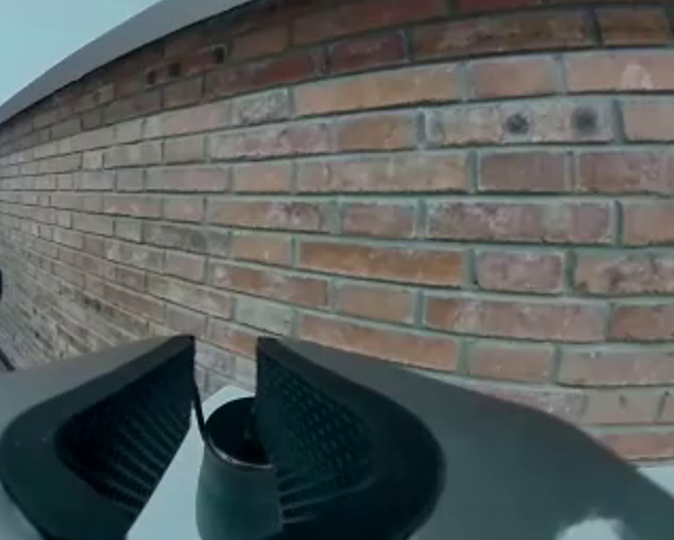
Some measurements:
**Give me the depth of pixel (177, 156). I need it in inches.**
19.3 in

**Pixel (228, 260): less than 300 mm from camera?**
no

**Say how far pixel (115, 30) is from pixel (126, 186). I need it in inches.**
12.8 in

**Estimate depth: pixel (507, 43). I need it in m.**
0.312 m

